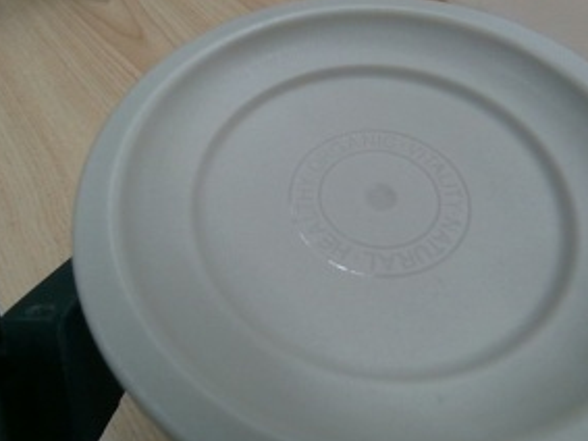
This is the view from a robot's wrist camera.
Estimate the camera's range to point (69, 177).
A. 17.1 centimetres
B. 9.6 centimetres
A

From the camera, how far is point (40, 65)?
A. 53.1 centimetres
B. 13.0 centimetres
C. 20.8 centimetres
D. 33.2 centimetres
C

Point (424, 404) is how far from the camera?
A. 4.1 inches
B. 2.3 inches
B

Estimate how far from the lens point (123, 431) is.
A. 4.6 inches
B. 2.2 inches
A

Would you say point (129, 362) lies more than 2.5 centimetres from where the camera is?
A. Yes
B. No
A

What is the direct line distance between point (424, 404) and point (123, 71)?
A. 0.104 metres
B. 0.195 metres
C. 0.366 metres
B

